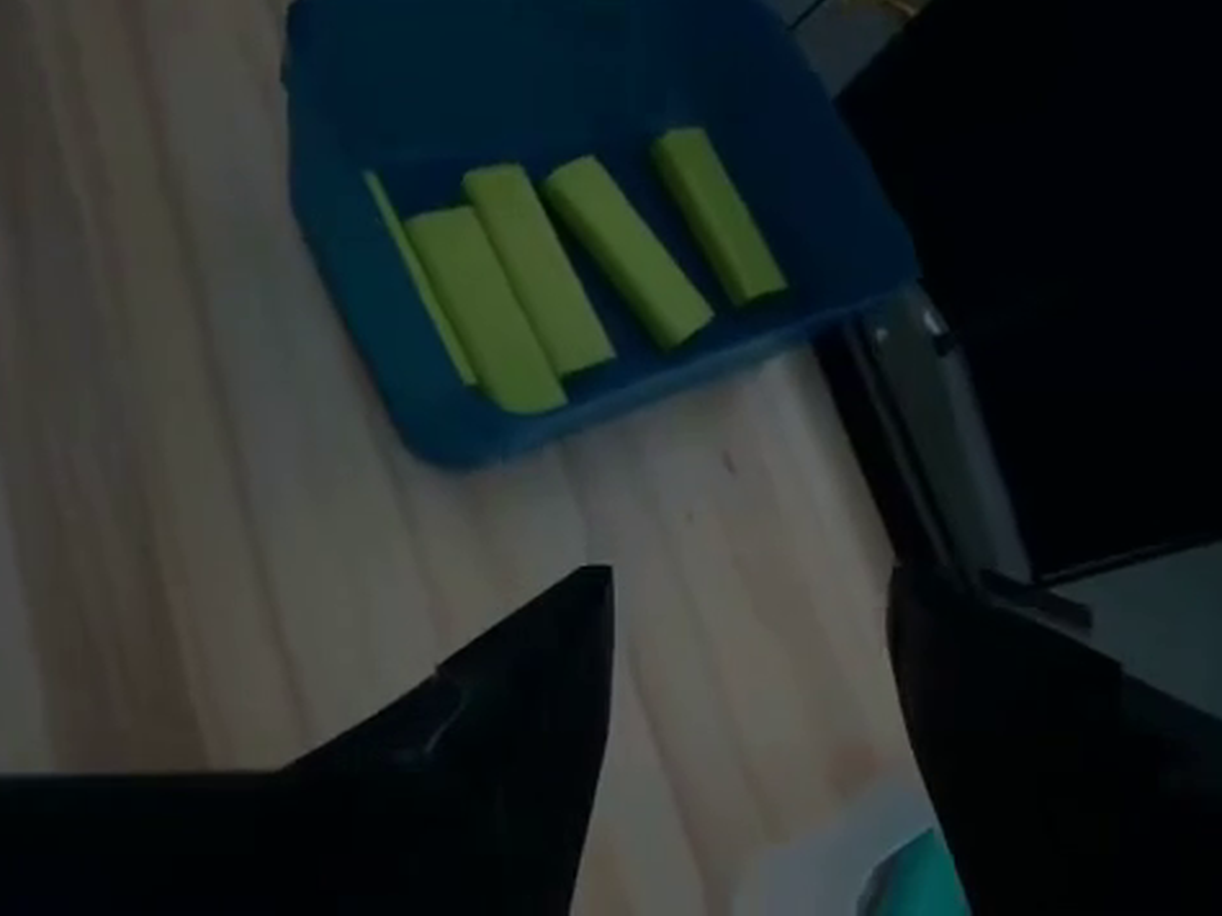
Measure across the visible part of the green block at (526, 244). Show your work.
Real span ≈ 7.5 cm
Opposite edges: (488, 168), (587, 366)
Span in the image = sqrt((587 - 488)^2 + (366 - 168)^2) = 221 px
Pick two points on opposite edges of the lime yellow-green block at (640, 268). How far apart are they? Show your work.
Real span ≈ 7.5 cm
Opposite edges: (562, 167), (691, 334)
Span in the image = sqrt((691 - 562)^2 + (334 - 167)^2) = 211 px
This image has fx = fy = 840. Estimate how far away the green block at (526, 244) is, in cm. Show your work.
Depth = focal length * real span / span in the image = 840 * 7.5 / 221 = 28.5 cm
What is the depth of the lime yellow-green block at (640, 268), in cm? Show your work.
Depth = focal length * real span / span in the image = 840 * 7.5 / 211 = 29.9 cm
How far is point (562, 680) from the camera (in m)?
0.07
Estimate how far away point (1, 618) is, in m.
0.19
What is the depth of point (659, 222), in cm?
33.1
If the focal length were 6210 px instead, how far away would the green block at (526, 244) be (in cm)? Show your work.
Depth = focal length * real span / span in the image = 6210 * 7.5 / 221 = 210.7 cm
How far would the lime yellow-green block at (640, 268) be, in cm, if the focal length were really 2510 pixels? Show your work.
Depth = focal length * real span / span in the image = 2510 * 7.5 / 211 = 89.2 cm
